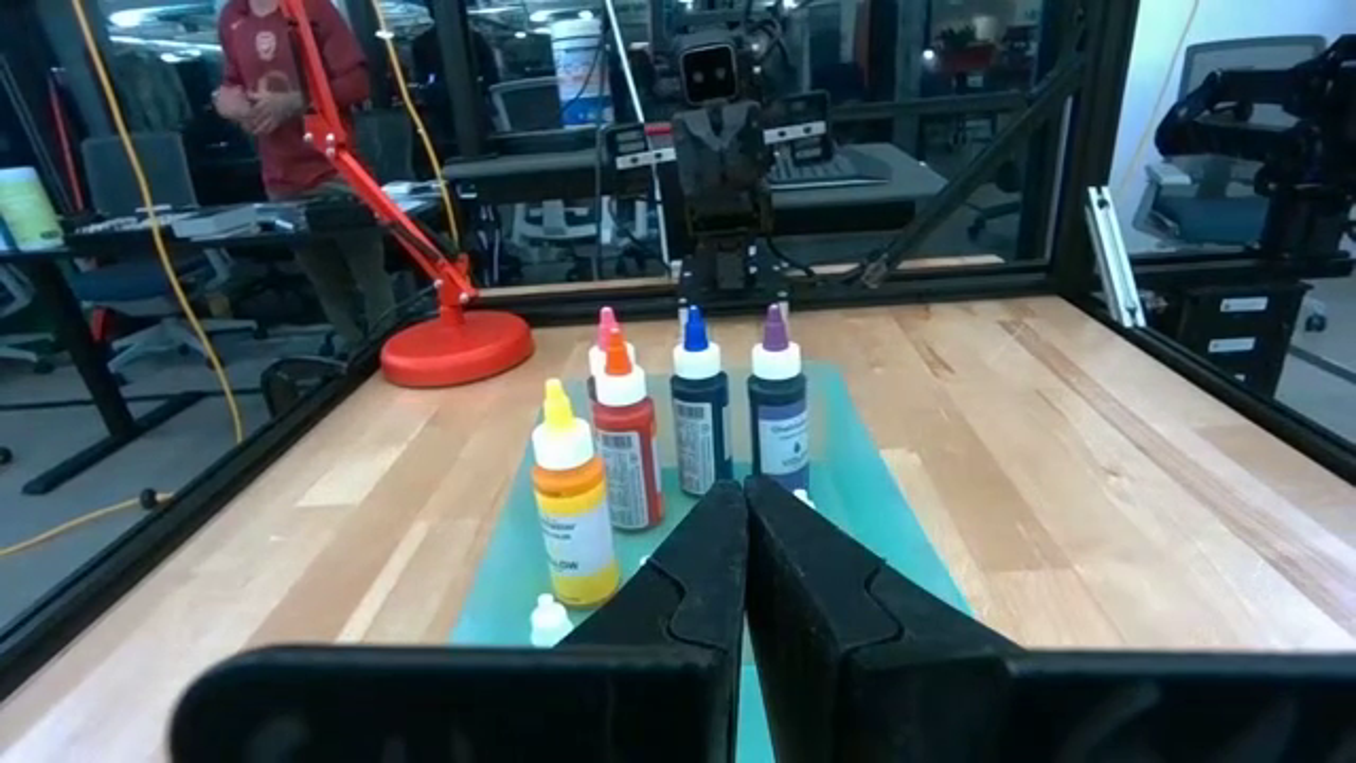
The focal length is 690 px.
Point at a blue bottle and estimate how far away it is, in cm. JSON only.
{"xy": [698, 424], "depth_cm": 42.1}
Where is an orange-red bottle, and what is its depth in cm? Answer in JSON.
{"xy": [623, 441], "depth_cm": 39.0}
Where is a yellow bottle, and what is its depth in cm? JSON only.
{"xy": [564, 499], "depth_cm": 33.5}
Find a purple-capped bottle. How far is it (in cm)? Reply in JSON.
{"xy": [778, 414], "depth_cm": 39.8}
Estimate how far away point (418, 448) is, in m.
0.53
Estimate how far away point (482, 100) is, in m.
1.00
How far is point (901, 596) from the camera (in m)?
0.07
